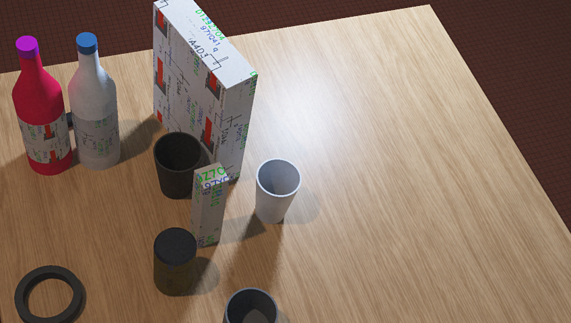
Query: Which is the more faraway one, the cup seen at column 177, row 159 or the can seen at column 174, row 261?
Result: The cup is deeper.
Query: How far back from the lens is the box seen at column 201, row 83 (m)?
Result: Somewhere near 1.15 m.
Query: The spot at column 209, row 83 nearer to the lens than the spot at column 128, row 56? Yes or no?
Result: Yes.
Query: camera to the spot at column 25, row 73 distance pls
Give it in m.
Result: 1.09 m, roughly.
